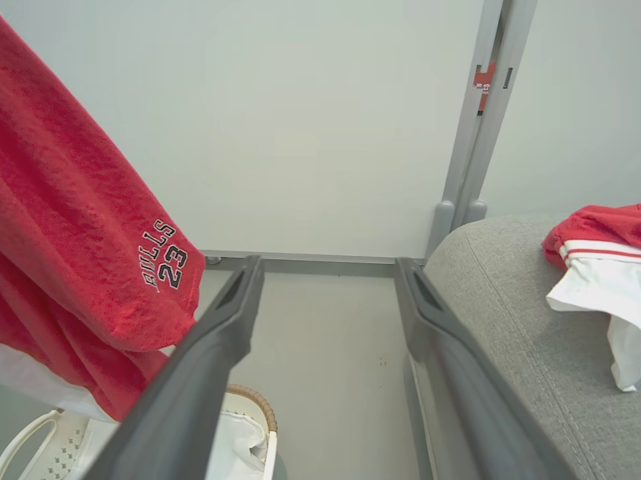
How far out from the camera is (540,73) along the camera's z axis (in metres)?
0.568

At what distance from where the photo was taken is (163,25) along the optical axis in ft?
1.823

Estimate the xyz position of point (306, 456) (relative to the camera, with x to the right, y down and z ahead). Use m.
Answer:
(-0.022, 0.333, 0.498)

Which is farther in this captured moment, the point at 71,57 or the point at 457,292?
the point at 71,57

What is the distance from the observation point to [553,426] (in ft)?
0.758

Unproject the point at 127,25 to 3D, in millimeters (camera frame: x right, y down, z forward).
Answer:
(-341, -381, 556)

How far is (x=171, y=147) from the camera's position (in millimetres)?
680

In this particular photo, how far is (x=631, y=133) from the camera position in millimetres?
607

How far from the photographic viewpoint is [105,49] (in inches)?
22.80

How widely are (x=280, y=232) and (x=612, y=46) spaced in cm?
71.2

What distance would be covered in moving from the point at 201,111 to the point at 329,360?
552 mm

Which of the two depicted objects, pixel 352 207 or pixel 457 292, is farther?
pixel 352 207

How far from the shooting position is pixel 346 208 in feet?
2.400

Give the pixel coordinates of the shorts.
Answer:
[23,201]

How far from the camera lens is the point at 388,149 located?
25.84 inches

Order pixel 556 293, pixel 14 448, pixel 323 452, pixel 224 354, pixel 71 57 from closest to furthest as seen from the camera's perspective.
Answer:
pixel 224 354 → pixel 556 293 → pixel 14 448 → pixel 323 452 → pixel 71 57

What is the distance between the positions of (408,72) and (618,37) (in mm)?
351

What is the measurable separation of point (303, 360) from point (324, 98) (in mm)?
506
